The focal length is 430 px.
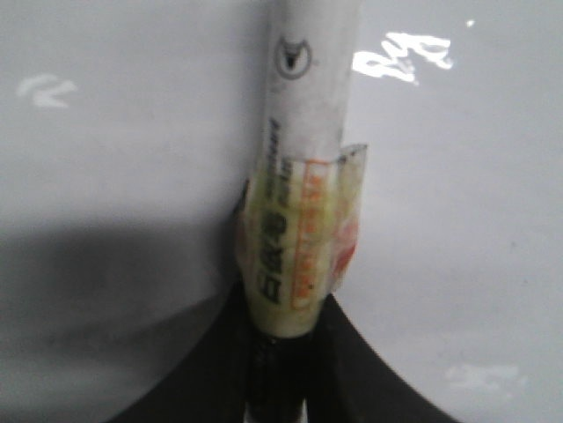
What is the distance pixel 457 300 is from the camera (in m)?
0.119

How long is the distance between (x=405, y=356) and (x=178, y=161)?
8.5 centimetres

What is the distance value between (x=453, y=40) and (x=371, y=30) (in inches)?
0.71

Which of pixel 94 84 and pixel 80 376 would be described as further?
pixel 80 376

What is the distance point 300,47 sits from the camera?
0.073 metres

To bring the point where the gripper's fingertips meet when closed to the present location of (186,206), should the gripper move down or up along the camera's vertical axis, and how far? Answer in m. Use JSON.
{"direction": "up", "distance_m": 0.030}

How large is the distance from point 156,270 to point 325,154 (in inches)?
2.29

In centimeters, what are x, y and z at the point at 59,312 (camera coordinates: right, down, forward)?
(-5.9, 3.1, 11.6)

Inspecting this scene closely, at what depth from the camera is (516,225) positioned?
11.2cm

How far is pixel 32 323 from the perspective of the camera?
0.117 meters

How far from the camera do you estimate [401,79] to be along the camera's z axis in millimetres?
97

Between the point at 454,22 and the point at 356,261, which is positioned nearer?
the point at 454,22

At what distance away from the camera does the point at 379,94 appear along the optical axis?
0.320 ft

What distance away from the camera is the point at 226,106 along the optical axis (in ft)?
0.320

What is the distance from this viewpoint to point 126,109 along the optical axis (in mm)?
97

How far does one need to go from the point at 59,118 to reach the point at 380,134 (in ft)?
0.238

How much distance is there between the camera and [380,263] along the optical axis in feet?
0.374

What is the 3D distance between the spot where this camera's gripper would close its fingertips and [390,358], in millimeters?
36

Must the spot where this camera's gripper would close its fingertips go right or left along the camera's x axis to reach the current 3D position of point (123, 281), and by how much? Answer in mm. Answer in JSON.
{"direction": "left", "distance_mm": 41}

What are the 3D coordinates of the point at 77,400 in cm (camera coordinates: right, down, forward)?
(-5.9, 6.0, 12.8)

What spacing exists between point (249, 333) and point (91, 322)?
0.173 ft

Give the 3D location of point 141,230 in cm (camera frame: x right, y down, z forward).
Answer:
(-3.5, 0.9, 10.8)

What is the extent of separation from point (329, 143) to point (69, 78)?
58mm

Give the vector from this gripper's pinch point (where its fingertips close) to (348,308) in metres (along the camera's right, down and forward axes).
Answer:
(0.019, -0.002, 0.003)

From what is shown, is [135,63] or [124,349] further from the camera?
[124,349]
